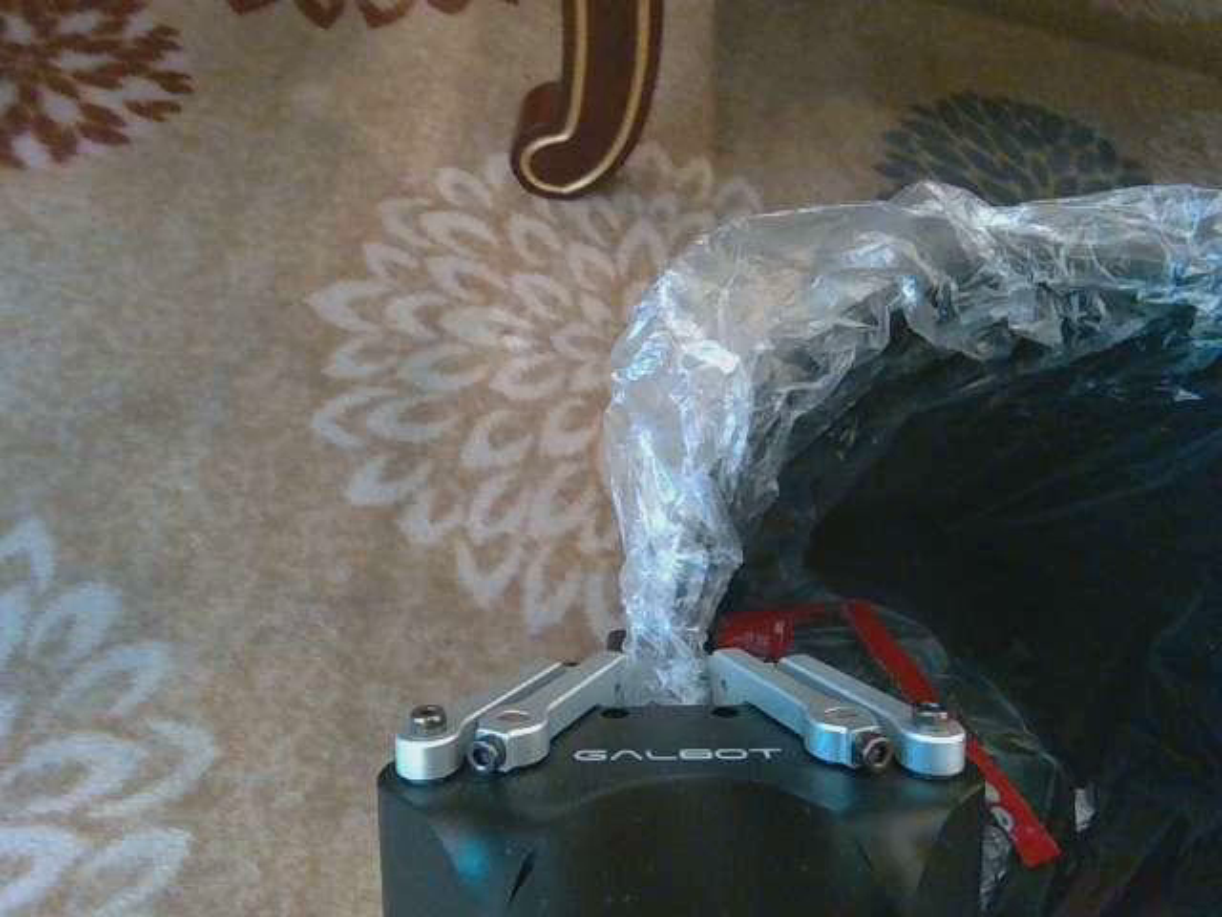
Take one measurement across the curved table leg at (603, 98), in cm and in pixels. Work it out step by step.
True span ~ 8.0 cm
Opposite edges: (547, 84), (647, 109)
Apparent span = sqrt((647 - 547)**2 + (109 - 84)**2) = 103 px
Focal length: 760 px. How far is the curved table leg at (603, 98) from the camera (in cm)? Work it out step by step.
Depth = focal length * true span / apparent span = 760 * 8.0 / 103 = 59.0 cm
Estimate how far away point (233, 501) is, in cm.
45.4
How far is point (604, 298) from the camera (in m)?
0.59
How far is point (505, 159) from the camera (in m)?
0.63
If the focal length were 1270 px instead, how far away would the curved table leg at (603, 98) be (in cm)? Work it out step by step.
Depth = focal length * true span / apparent span = 1270 * 8.0 / 103 = 98.6 cm
